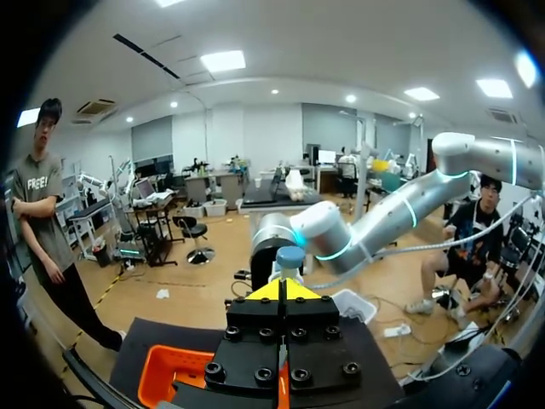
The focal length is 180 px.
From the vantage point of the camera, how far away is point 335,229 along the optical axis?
0.350 meters

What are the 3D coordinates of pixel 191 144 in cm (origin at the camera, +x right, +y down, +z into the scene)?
(-250.8, -191.3, 435.3)

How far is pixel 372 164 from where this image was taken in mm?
4411

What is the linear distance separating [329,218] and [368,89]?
392.3 cm

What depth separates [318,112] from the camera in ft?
14.603

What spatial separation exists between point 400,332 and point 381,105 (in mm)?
4862

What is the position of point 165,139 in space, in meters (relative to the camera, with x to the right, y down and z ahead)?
(-3.411, -2.177, 4.234)

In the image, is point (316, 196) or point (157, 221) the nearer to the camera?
point (316, 196)

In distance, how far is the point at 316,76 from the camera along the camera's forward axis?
2.586m

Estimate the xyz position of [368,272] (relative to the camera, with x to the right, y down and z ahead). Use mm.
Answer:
(926, 630, 1691)

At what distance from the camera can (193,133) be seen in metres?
4.265

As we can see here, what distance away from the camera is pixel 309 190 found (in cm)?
165.0

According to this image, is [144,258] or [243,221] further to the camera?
[243,221]

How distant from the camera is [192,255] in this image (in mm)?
2037

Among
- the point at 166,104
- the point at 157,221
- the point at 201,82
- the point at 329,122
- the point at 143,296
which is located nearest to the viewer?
the point at 143,296

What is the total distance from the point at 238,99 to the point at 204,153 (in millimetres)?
1753

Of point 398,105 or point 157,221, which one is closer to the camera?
point 157,221

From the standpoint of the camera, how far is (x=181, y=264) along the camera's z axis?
6.050 feet

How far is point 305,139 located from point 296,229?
15.840ft

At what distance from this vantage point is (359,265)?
14.40 inches

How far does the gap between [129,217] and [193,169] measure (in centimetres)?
199.6

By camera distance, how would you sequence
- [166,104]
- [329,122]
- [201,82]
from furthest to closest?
[329,122], [166,104], [201,82]

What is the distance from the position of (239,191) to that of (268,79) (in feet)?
7.256
